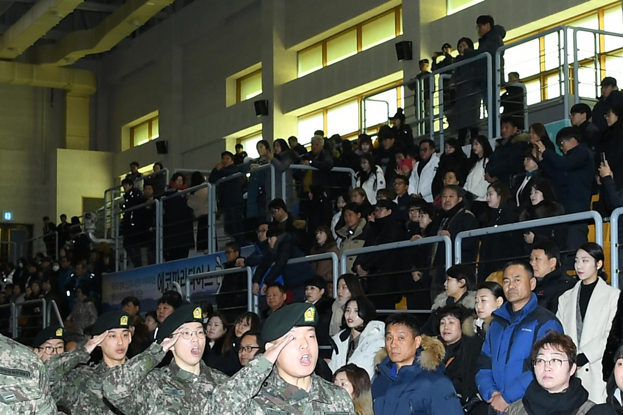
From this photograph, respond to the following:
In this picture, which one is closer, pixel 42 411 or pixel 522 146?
pixel 42 411

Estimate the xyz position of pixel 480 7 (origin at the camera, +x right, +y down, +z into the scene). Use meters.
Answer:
(2.78, -3.29, 18.28)

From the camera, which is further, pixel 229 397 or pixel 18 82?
pixel 18 82

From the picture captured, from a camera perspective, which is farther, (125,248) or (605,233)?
(125,248)

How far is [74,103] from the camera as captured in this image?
30844mm

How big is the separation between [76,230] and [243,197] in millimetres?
7535

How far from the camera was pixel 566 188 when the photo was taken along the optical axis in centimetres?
1001

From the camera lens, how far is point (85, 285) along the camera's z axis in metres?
18.5

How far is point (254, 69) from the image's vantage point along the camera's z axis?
80.7 ft

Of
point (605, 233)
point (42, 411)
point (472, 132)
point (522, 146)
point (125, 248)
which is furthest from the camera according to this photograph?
point (125, 248)

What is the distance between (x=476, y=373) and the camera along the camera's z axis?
724 centimetres

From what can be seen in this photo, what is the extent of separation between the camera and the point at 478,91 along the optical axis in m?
13.8

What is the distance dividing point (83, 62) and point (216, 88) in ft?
22.9

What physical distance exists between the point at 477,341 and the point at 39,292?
13965 mm

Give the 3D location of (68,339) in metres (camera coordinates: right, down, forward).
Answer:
(-1.91, 1.05, 8.98)

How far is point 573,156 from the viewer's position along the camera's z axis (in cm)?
1001

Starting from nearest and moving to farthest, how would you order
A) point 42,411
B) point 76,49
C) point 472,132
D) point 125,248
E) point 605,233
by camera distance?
point 42,411
point 605,233
point 472,132
point 125,248
point 76,49

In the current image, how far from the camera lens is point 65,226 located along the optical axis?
23534mm

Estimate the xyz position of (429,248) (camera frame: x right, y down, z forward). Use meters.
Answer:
(1.10, 0.38, 10.36)

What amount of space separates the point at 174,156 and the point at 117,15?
3.53 m

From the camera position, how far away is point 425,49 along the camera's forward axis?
1938 cm

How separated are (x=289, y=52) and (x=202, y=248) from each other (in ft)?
27.1

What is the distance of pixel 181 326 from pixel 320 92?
16863 millimetres
